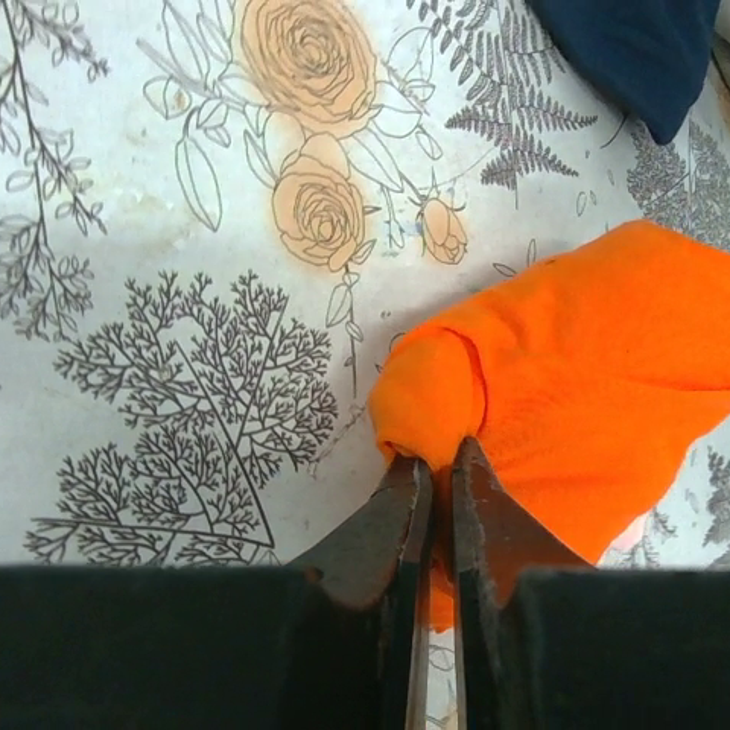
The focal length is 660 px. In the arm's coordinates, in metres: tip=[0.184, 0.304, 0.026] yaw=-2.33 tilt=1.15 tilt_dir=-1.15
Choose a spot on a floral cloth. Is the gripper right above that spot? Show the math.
Floral cloth: at (151, 201)
Spot straight below the gripper: (381, 454)
Error right in the picture ≈ -0.059 m
Error up in the picture ≈ 0.052 m
Picture right, in the arm's axes = (cos(yaw), sin(yaw)) = (cos(-2.33), sin(-2.33)) = (-0.688, -0.725)
Picture up, in the arm's axes = (-sin(yaw), cos(yaw)) = (0.725, -0.688)
Move = error right × picture right + error up × picture up = -0.059 × (-0.688, -0.725) + 0.052 × (0.725, -0.688) = (0.078, 0.007) m
New position = tip + move = (0.184, 0.304) + (0.078, 0.007) = (0.262, 0.311) m
Length of the move = √(0.078² + 0.007²) = 0.078 m
Lined up (within 0.02 m)? 0.078 ≥ 0.02, so no
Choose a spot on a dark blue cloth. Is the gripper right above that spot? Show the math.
Dark blue cloth: at (634, 44)
Spot straight below the gripper: (381, 454)
Error right in the picture ≈ 0.094 m
Error up in the picture ≈ 0.144 m
Picture right, in the arm's axes = (cos(yaw), sin(yaw)) = (cos(-2.33), sin(-2.33)) = (-0.688, -0.725)
Picture up, in the arm's axes = (-sin(yaw), cos(yaw)) = (0.725, -0.688)
Move = error right × picture right + error up × picture up = 0.094 × (-0.688, -0.725) + 0.144 × (0.725, -0.688) = (0.040, -0.167) m
New position = tip + move = (0.184, 0.304) + (0.040, -0.167) = (0.224, 0.137) m
Length of the move = √(0.040² + (-0.167)²) = 0.172 m
Lined up (within 0.02 m)? 0.172 ≥ 0.02, so no
